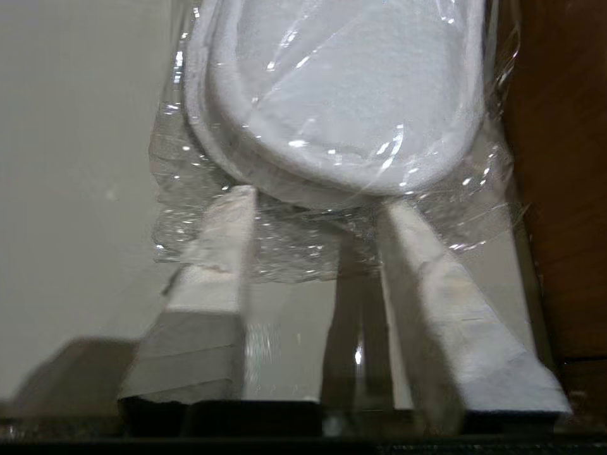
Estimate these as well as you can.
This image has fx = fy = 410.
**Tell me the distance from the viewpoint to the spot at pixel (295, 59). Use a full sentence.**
The distance from the camera to the spot at pixel (295, 59) is 171 mm.

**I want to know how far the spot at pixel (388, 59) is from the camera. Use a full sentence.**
The estimated depth of the spot at pixel (388, 59) from the camera is 176 mm.

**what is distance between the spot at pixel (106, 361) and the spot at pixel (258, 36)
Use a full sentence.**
From the spot at pixel (106, 361) to the spot at pixel (258, 36) it is 164 mm.

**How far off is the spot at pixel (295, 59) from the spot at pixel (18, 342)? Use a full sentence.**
The distance separating the spot at pixel (18, 342) and the spot at pixel (295, 59) is roughly 178 mm.

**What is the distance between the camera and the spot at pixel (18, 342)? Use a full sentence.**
Along the camera's viewing axis, the spot at pixel (18, 342) is 180 mm out.

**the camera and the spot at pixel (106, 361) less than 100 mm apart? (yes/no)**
No

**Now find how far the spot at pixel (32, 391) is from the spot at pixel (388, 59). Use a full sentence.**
The estimated distance from the spot at pixel (32, 391) to the spot at pixel (388, 59) is 217 mm.

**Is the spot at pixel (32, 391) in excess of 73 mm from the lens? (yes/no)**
Yes

